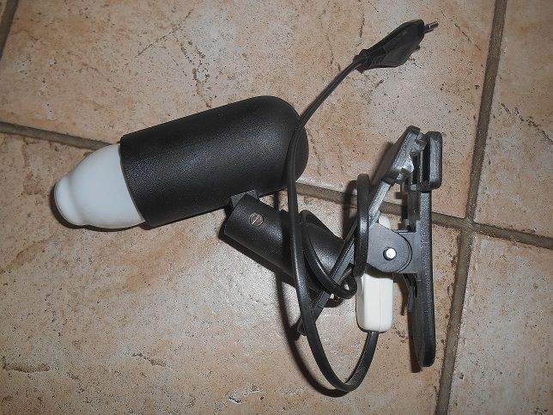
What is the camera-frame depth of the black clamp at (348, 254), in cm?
24.4
